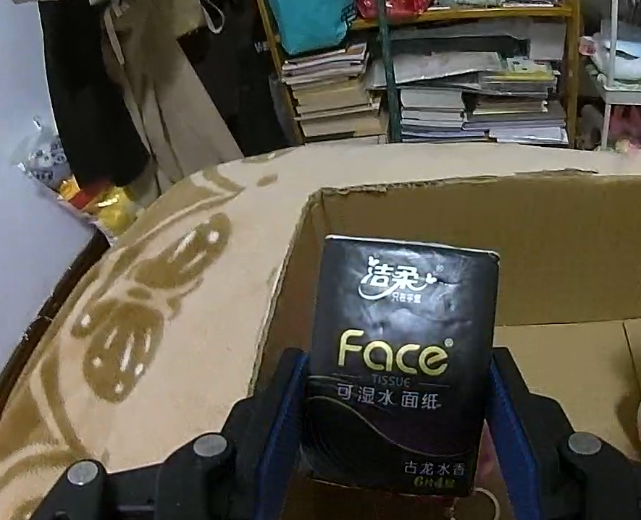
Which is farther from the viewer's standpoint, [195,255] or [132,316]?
[195,255]

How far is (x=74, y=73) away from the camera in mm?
789

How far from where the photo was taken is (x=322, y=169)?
1.444ft

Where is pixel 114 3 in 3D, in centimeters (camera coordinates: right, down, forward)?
(-45.9, -52.1, 75.5)

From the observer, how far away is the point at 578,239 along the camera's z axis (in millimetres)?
188

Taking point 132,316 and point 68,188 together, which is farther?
point 68,188

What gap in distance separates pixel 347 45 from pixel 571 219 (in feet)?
2.841

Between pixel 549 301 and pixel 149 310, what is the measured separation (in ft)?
0.992

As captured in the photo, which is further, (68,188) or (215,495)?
(68,188)

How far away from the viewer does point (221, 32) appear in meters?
0.985

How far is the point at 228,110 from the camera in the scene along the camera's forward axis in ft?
3.437

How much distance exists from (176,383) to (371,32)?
2.918 feet

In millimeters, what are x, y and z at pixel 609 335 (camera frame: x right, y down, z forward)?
(170, 47, 223)

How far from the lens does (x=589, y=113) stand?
2.859 feet

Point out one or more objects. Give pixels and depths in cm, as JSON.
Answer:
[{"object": "open cardboard box", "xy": [547, 242], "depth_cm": 19.3}, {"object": "black Face tissue pack", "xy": [406, 352], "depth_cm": 10.3}]

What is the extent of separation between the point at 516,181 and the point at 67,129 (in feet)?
3.201

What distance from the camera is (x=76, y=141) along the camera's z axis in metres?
0.871

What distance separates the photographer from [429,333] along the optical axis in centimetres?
10.2
